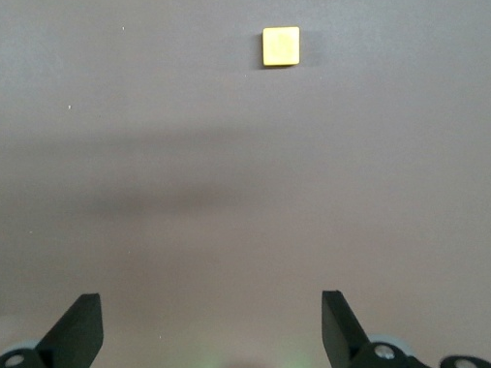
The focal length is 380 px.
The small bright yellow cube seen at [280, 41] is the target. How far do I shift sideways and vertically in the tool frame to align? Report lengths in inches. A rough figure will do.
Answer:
3 right, then 7 up
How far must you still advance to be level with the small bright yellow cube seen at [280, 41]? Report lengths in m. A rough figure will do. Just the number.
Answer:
0.40
